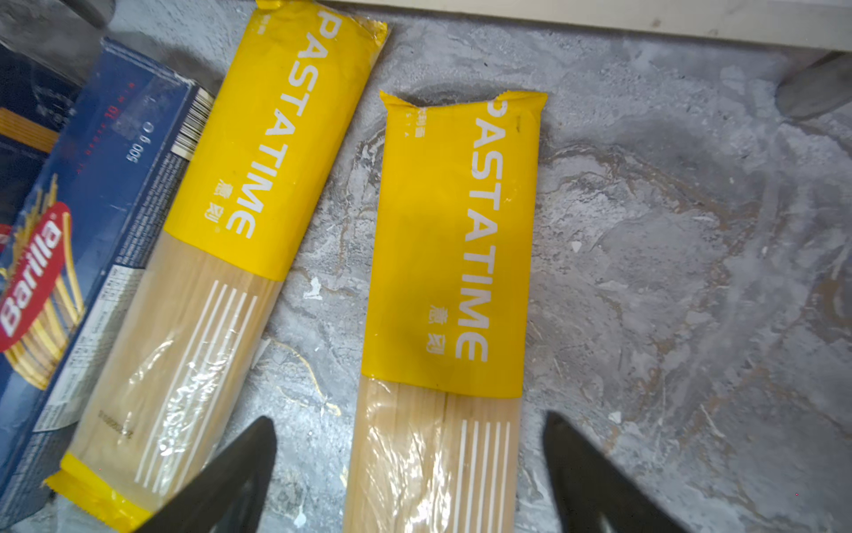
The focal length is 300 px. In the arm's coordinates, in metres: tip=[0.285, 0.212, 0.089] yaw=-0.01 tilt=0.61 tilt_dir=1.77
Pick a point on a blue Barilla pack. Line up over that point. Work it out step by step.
Blue Barilla pack: at (99, 200)
Where the gripper would land: (426, 386)
Error right in the image ≈ -0.182 m
Error up in the image ≈ 0.090 m
Image right, in the arm's axes = (cos(yaw), sin(yaw)) = (cos(-0.01), sin(-0.01)) = (1.000, -0.010)
Image up, in the arm's axes = (-sin(yaw), cos(yaw)) = (0.010, 1.000)
Move = error right · image right + error up · image up = -0.182 · (1.000, -0.010) + 0.090 · (0.010, 1.000) = (-0.181, 0.092) m
New position = tip + move = (0.285, 0.212) + (-0.181, 0.092) = (0.104, 0.304) m
Length of the move = √((-0.181)² + 0.092²) = 0.203 m
Lined up already (within 0.02 m)? 0.203 ≥ 0.02, so no
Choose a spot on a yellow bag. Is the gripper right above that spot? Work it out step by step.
Yellow bag: at (433, 465)
Where the gripper would land: (426, 386)
Error right in the image ≈ 0.003 m
Error up in the image ≈ -0.036 m
Image right, in the arm's axes = (cos(yaw), sin(yaw)) = (cos(-0.01), sin(-0.01)) = (1.000, -0.010)
Image up, in the arm's axes = (-sin(yaw), cos(yaw)) = (0.010, 1.000)
Move = error right · image right + error up · image up = 0.003 · (1.000, -0.010) + (-0.036) · (0.010, 1.000) = (0.003, -0.036) m
New position = tip + move = (0.285, 0.212) + (0.003, -0.036) = (0.288, 0.176) m
Length of the move = √(0.003² + (-0.036)²) = 0.036 m
Lined up (within 0.02 m)? 0.036 ≥ 0.02, so no
